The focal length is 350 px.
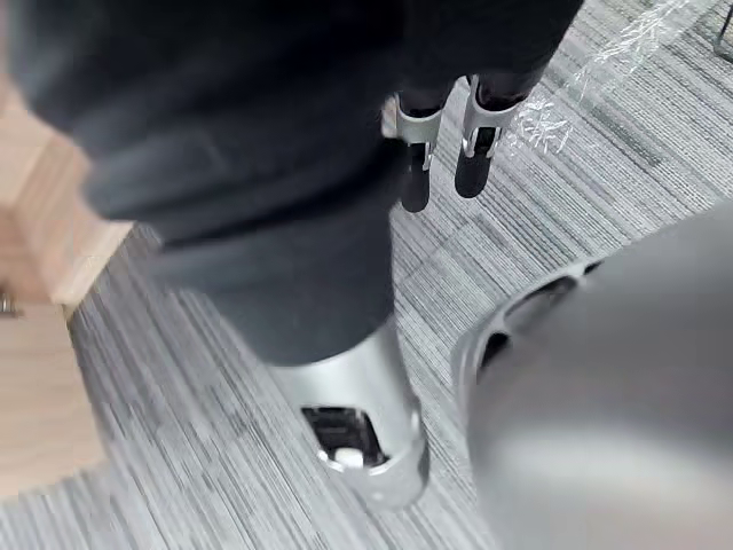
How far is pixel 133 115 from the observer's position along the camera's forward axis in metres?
0.061

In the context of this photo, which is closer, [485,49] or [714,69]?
[485,49]

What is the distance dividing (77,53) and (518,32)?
78mm

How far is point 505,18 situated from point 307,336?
8.2 cm

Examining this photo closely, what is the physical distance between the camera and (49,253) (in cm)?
92.9

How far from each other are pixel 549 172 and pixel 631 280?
0.492 m

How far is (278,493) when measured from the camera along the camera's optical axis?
0.693 metres

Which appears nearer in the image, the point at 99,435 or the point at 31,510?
the point at 99,435

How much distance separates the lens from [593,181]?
0.476 m

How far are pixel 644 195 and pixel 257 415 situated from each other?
2.460ft

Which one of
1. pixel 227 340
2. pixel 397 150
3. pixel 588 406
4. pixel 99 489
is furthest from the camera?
pixel 99 489

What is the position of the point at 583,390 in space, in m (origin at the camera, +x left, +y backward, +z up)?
(-0.073, -0.111, -0.032)

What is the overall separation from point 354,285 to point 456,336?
507 millimetres

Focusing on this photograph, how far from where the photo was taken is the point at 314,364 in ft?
0.325

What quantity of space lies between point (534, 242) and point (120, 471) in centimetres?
109.1

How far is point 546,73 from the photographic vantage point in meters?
0.503

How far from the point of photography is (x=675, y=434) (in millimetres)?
92

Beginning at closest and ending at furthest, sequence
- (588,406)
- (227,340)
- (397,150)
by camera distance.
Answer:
(397,150) < (588,406) < (227,340)

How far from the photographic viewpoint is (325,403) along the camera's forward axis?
10.9 centimetres

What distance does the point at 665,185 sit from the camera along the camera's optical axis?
17.41 inches

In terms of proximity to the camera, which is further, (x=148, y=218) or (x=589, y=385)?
(x=589, y=385)

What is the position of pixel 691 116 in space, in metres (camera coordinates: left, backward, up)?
(-0.428, -0.432, 0.221)

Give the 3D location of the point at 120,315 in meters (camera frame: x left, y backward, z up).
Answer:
(0.613, -0.903, -0.070)
